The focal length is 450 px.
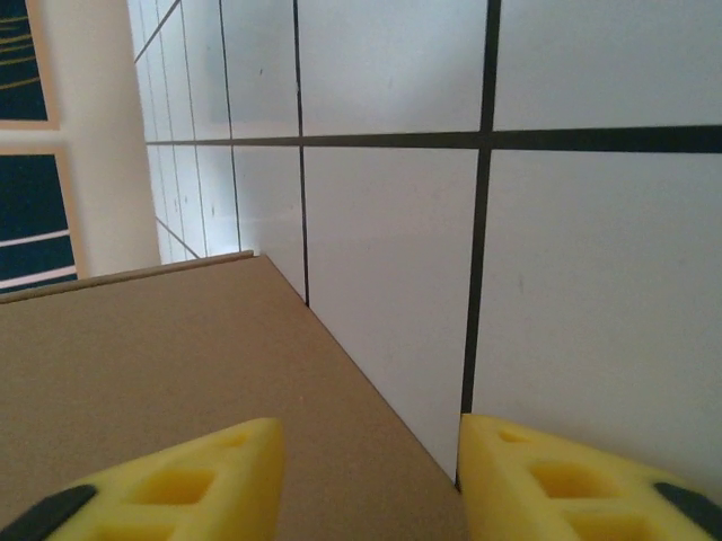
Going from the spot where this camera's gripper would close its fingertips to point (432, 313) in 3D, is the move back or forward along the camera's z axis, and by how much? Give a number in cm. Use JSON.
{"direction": "forward", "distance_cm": 3.2}

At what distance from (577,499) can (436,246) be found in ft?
0.235

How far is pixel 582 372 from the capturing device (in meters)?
0.087

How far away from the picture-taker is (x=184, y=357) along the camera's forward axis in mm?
163

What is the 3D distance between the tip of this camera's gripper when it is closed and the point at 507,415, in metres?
0.036

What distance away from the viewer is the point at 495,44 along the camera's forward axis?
0.303ft

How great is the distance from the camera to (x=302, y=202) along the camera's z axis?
189 mm

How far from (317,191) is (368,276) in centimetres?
4.5

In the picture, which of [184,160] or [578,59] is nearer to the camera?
[578,59]

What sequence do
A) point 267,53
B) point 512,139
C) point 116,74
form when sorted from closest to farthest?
1. point 512,139
2. point 267,53
3. point 116,74

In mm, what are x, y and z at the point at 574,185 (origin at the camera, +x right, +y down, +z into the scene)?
(40, -17, 82)

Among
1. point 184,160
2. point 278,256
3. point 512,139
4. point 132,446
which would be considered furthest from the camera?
point 184,160

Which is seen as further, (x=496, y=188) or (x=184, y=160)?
(x=184, y=160)

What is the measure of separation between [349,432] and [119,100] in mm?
640

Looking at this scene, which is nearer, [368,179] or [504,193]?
[504,193]

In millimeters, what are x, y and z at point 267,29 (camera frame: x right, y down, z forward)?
(-40, -106, 192)

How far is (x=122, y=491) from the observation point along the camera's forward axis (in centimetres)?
6.3

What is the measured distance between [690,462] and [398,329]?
8.1 cm

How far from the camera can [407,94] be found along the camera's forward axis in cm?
11.9

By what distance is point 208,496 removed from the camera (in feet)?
0.203

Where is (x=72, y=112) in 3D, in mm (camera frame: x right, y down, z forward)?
(-385, -218, 590)

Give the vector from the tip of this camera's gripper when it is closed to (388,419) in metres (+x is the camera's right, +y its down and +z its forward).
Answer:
(0.007, 0.013, 0.052)

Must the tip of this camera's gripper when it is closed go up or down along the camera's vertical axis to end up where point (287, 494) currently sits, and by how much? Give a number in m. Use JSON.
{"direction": "down", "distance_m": 0.023}

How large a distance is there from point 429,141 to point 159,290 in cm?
14.5

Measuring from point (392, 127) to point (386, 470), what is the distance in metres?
0.098

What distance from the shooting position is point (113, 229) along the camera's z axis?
642mm

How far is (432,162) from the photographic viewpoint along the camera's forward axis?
0.377 feet
